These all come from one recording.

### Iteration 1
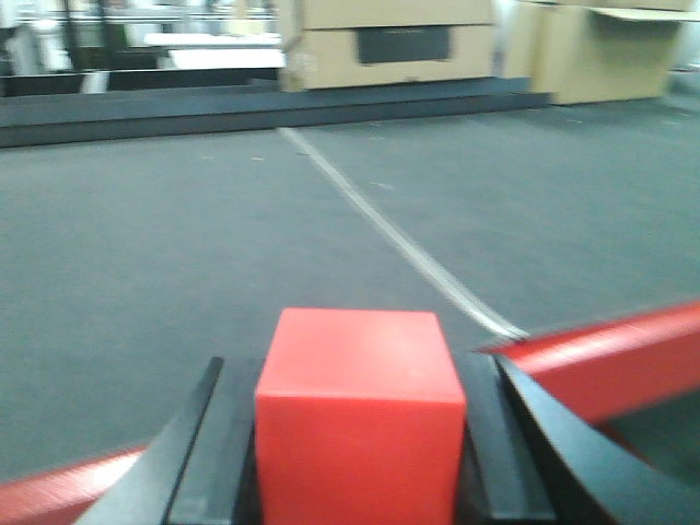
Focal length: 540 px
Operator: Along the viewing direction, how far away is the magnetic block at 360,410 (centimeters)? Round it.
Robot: 8 cm
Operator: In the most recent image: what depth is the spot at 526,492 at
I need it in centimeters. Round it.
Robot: 8 cm
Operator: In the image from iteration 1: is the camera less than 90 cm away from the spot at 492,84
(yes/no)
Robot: No

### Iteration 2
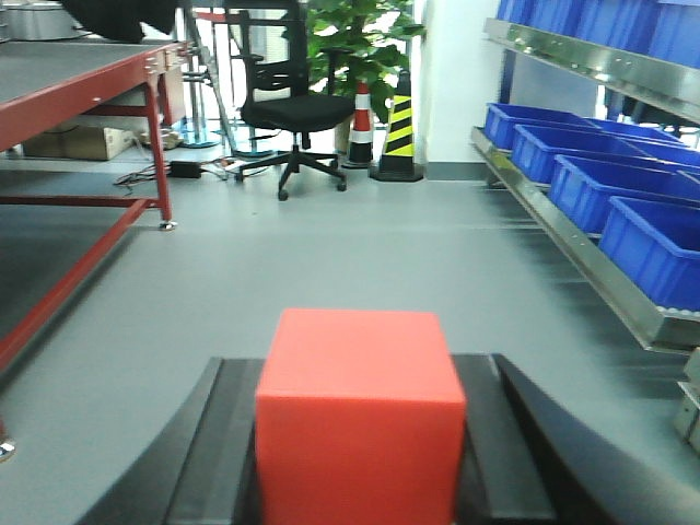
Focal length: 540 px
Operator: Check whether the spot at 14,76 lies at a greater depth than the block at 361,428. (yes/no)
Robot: Yes
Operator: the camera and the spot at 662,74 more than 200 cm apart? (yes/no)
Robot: No
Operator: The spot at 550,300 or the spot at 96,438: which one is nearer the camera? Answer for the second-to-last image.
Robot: The spot at 96,438
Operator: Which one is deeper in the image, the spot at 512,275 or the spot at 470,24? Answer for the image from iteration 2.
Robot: The spot at 470,24

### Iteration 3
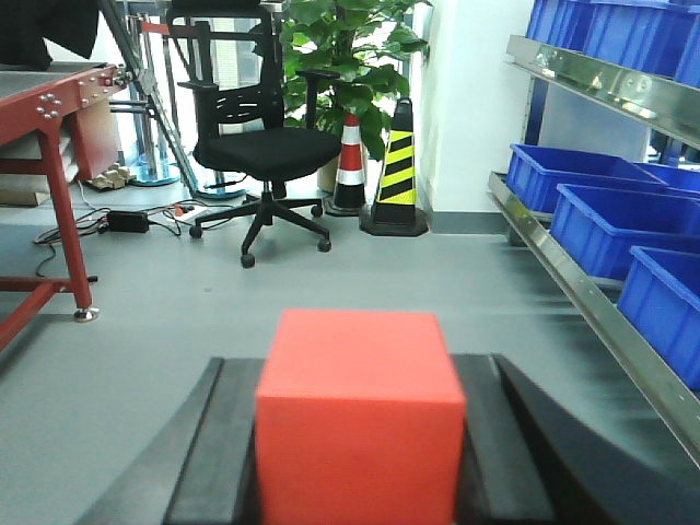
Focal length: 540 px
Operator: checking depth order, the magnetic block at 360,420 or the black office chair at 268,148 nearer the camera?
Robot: The magnetic block
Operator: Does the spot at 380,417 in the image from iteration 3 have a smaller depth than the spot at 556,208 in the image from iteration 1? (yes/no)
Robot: Yes
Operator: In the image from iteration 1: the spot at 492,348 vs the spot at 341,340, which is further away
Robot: The spot at 492,348

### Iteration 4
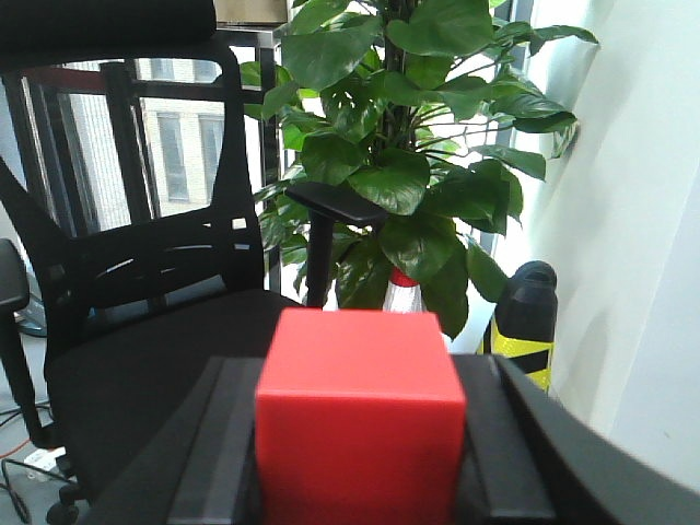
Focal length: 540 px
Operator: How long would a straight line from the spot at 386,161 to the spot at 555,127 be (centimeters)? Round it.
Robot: 53 cm
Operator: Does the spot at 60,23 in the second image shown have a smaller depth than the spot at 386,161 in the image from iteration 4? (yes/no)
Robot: No
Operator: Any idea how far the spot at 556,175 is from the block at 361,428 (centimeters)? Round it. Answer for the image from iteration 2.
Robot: 203 cm
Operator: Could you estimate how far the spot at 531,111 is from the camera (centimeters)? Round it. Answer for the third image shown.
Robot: 225 cm
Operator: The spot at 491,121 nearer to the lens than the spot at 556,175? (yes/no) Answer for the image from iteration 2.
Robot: No
